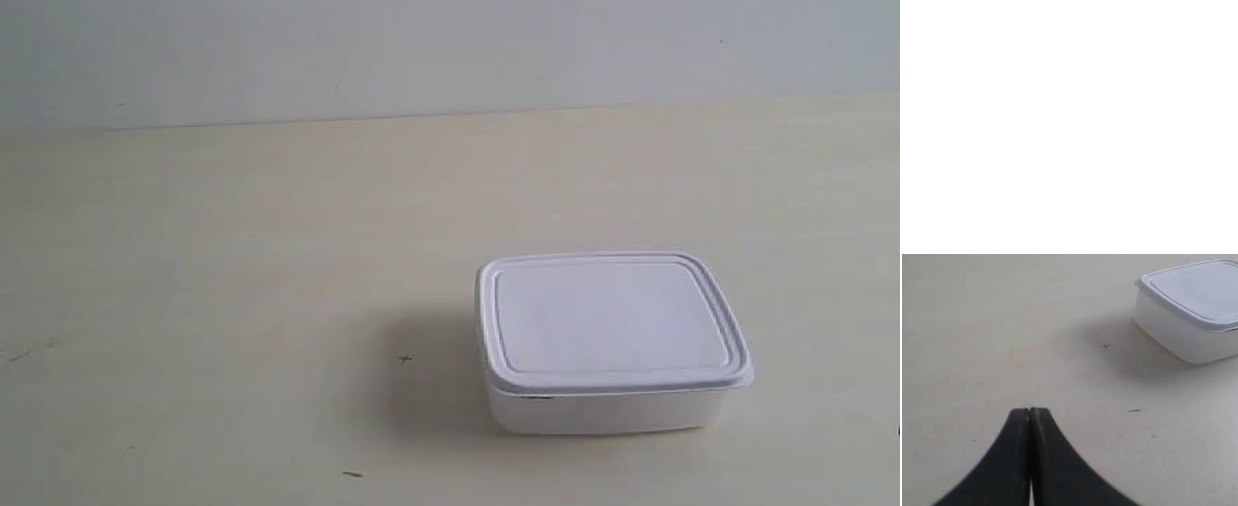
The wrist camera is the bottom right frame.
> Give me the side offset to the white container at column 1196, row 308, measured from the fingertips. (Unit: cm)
Close to 19.2 cm to the right.
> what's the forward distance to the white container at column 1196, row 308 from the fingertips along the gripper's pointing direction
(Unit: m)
Close to 0.271 m.
